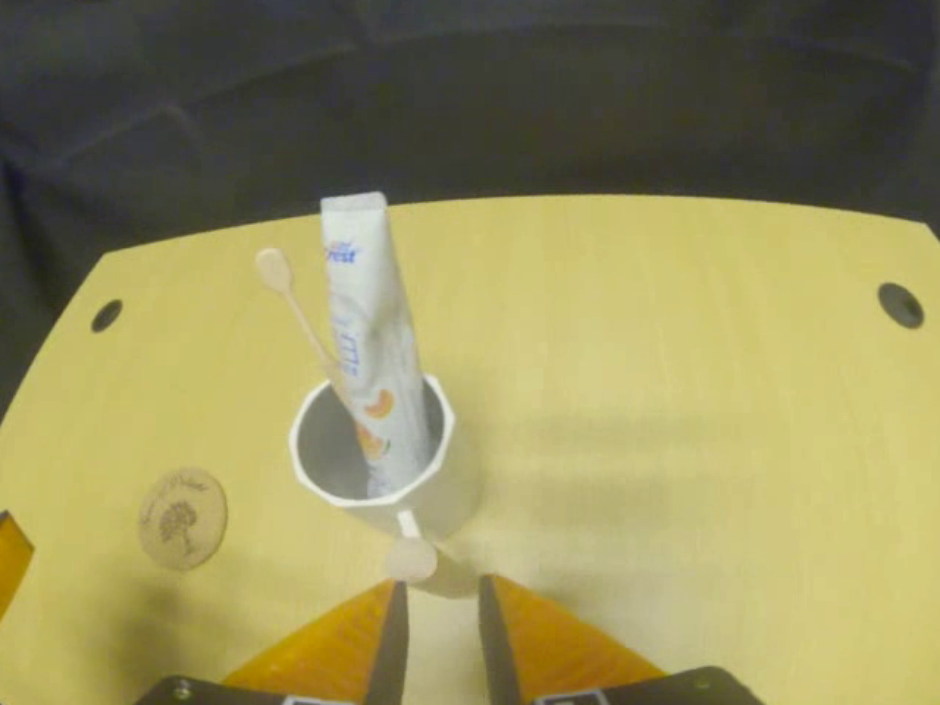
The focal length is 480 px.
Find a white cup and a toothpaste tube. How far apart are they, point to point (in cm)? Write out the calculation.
White cup: at (323, 461), depth ~ 21.8 cm
Toothpaste tube: at (375, 348), depth ~ 16.1 cm
Gap across the image ~ 6.0 cm
Depth gap = 21.8 - 16.1 = 5.7 cm
Total distance = sqrt(gap across the image**2 + depth gap**2) = sqrt(6.0**2 + 5.7**2) = 8.3 cm
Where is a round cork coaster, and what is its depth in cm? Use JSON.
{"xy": [185, 503], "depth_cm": 31.7}
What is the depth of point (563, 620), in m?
0.12
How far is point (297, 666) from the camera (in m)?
0.09
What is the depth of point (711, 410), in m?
0.26
